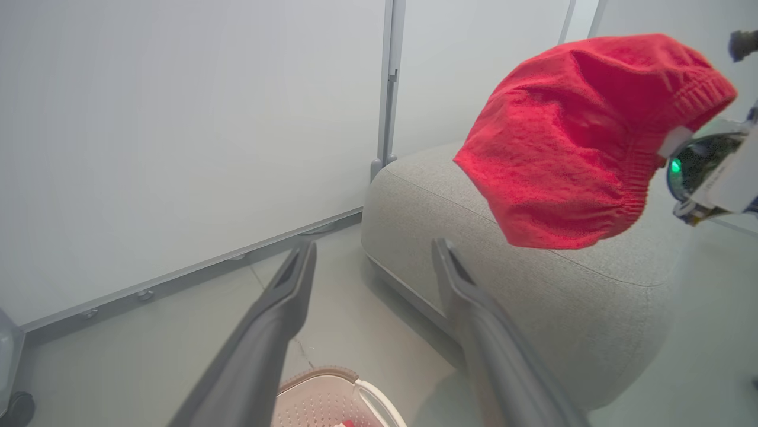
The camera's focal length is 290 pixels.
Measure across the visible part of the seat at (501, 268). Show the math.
Physical size: about 54.3 cm
Edges: (361, 235), (669, 309)
Size in pixels = sqrt((669 - 361)^2 + (309 - 235)^2) = 317 px
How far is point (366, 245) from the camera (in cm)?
71.0
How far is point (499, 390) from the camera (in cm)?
5.5
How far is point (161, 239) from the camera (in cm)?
63.6
